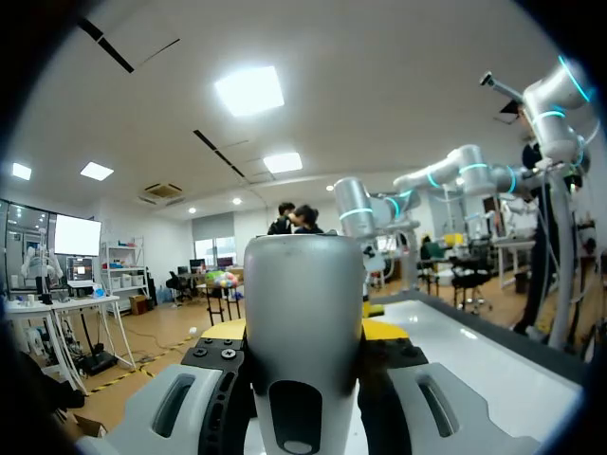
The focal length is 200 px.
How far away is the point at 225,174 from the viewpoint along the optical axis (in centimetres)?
344.4

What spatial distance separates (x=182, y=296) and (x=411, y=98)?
6.216 m

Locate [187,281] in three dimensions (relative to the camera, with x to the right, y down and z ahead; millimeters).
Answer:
(-2935, 1132, 4160)

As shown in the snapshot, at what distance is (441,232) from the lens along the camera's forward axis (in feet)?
14.230

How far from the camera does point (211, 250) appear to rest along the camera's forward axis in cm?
501.8

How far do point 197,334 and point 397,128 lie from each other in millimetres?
4183

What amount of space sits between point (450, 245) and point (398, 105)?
3488 mm

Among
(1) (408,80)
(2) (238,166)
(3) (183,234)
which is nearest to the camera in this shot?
(1) (408,80)

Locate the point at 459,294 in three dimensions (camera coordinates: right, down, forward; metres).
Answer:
(2.246, 0.891, 2.270)

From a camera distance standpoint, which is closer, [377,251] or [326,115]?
[377,251]

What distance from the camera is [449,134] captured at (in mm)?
2475

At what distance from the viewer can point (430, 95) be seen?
168.2cm

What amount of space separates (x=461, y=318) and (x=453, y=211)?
490.7 centimetres

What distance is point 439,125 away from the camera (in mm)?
2296

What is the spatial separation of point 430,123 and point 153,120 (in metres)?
3.714

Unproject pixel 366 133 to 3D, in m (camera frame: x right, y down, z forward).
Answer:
(0.880, -1.531, 2.673)

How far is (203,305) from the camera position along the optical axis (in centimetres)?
397.0

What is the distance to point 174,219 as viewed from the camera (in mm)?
4752

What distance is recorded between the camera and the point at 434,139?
271.8 cm

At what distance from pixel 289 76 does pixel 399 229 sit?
1.954 metres

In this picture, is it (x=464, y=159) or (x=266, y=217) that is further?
(x=266, y=217)

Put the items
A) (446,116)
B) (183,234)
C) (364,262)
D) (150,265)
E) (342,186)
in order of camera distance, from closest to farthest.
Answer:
1. (364,262)
2. (342,186)
3. (446,116)
4. (150,265)
5. (183,234)

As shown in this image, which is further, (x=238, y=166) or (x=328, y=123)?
(x=238, y=166)
